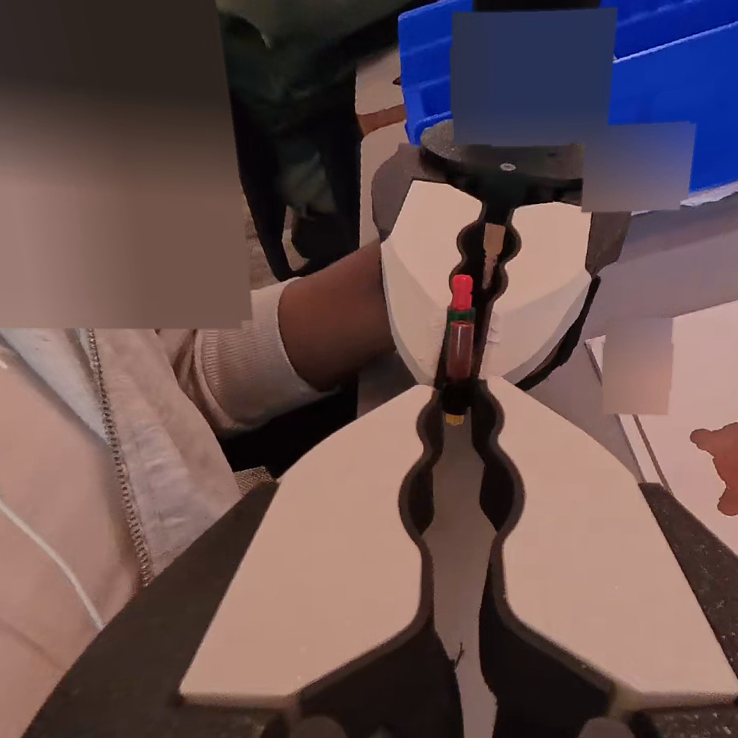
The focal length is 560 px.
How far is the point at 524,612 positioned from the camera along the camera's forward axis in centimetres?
6.6

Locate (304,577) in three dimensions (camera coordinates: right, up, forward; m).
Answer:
(-0.008, -0.029, 0.077)

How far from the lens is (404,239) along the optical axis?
0.181m

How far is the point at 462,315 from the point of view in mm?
137

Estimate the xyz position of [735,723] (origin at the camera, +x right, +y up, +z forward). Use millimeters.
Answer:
(40, -38, 50)

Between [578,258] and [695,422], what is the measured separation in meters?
0.136

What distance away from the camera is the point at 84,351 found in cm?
26.3

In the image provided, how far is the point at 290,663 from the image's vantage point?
0.065 m

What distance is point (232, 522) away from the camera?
0.292 feet

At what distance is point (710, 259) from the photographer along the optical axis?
1.062 feet

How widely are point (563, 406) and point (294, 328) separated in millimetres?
170

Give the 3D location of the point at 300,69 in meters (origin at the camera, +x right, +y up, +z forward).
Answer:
(-0.078, 0.404, 0.855)

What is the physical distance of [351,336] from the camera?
13.68 inches

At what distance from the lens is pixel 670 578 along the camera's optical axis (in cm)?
6.8
